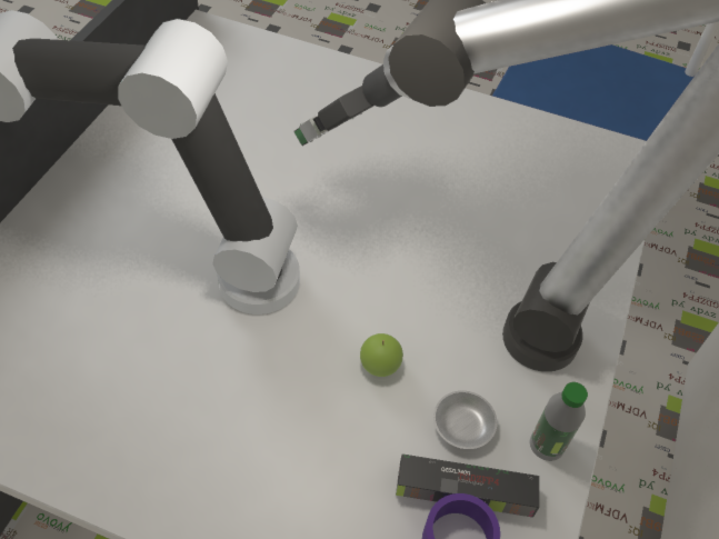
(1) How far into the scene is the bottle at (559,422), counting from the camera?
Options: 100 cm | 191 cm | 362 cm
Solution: 100 cm
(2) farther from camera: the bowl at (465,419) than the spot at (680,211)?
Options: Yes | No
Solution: No
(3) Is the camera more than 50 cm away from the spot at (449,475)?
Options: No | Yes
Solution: Yes
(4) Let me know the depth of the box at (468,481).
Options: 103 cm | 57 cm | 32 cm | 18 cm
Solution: 103 cm
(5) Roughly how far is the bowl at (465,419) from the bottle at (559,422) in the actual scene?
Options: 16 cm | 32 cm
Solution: 16 cm
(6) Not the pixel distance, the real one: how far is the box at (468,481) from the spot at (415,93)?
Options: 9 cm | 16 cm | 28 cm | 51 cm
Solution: 51 cm
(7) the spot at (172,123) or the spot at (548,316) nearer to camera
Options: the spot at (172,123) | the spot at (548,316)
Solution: the spot at (172,123)
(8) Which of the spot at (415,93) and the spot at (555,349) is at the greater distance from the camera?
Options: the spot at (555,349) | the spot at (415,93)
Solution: the spot at (555,349)
